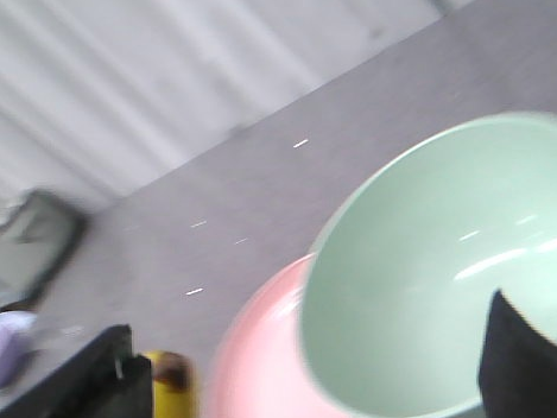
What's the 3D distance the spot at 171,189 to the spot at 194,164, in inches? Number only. 2.5
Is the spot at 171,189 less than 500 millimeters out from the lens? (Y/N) N.
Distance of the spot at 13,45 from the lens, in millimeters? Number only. 1022
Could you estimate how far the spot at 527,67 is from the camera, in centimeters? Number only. 53.5
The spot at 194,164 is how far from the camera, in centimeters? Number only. 110.3
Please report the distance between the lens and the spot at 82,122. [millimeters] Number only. 1131
